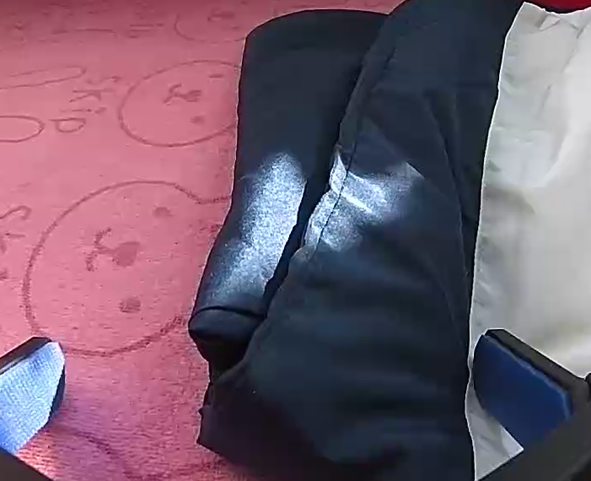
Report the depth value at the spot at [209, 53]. 29.8 centimeters
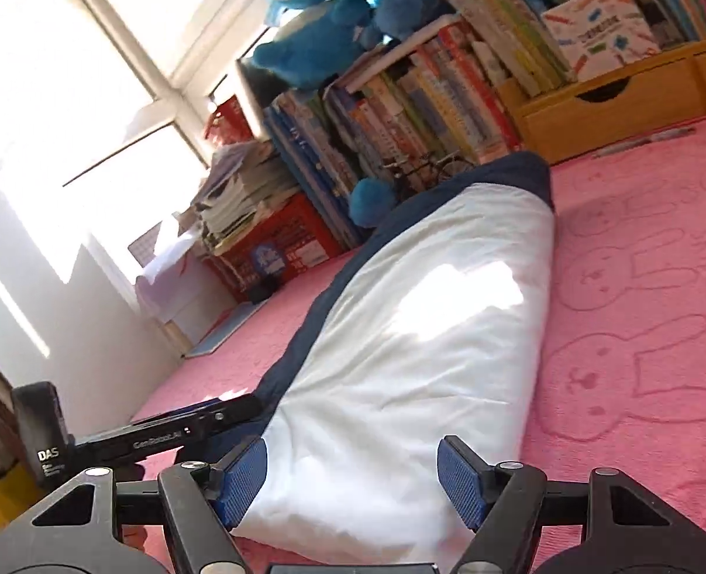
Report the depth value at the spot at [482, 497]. 8.8 centimeters
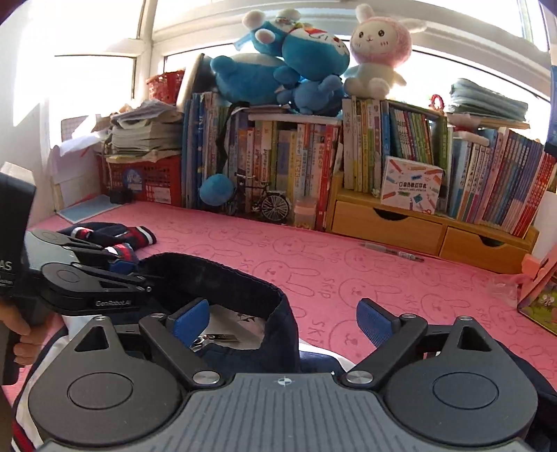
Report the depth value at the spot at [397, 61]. 44.2 centimeters
